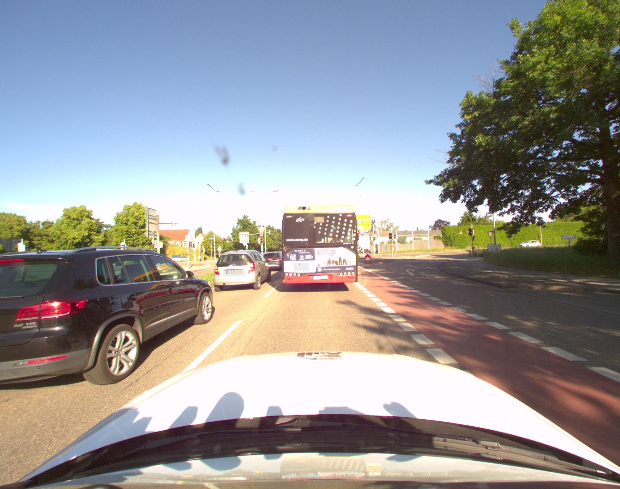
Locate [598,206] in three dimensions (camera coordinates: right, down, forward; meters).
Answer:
(16.20, -2.11, 15.04)

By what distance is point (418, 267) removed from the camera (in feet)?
64.3

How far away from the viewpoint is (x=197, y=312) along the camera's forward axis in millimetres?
5678

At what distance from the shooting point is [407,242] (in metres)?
75.1

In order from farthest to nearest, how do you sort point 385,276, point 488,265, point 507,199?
point 507,199, point 488,265, point 385,276

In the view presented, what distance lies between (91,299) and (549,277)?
562 inches

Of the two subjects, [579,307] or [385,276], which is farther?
[385,276]

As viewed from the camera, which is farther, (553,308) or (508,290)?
(508,290)

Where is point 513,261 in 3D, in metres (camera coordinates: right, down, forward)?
(12.00, 1.02, 15.81)

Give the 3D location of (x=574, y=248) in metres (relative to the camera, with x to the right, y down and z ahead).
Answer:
(13.86, 0.21, 13.99)

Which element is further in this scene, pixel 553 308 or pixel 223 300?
pixel 223 300

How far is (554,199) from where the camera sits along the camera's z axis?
1469 cm

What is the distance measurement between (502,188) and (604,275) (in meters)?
6.95

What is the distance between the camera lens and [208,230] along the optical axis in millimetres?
71301

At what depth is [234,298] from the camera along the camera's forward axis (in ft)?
29.8

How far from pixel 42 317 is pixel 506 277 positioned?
13.6 metres

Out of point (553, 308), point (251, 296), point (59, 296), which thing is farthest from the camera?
point (251, 296)

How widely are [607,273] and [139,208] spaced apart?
224 feet

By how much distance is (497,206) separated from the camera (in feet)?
52.7

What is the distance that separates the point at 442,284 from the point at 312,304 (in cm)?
608

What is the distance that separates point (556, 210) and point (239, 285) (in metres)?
17.8

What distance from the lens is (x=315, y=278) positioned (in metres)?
9.26

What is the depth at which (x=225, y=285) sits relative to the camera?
10914 mm
